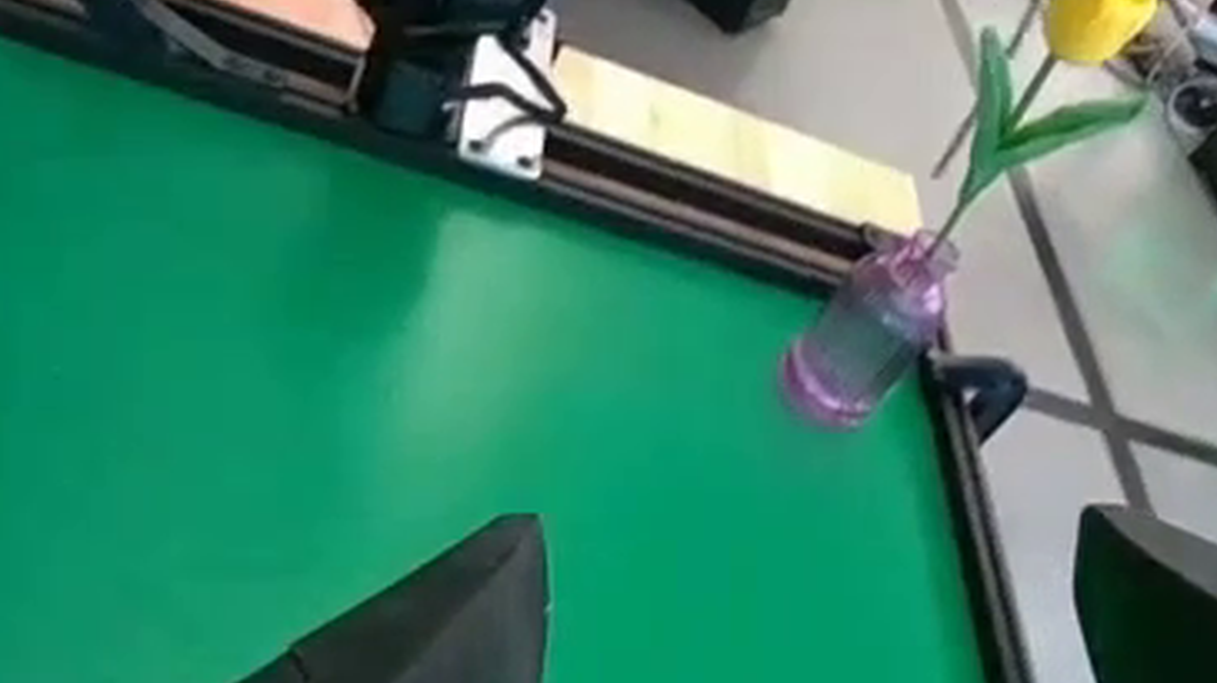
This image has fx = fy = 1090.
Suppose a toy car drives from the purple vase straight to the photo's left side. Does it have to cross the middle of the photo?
yes
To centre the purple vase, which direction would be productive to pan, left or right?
right
